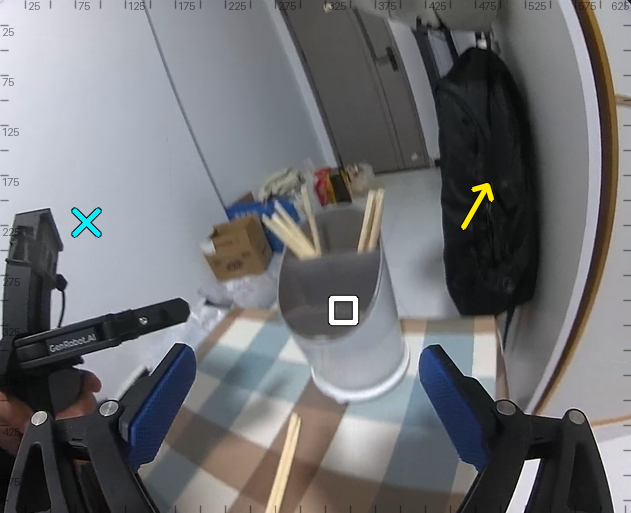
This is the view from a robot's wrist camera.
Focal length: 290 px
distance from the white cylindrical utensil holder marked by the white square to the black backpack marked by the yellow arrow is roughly 253 millimeters
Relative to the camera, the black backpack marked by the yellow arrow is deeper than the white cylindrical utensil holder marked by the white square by 71 millimeters.
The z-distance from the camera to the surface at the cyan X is 809 millimeters.
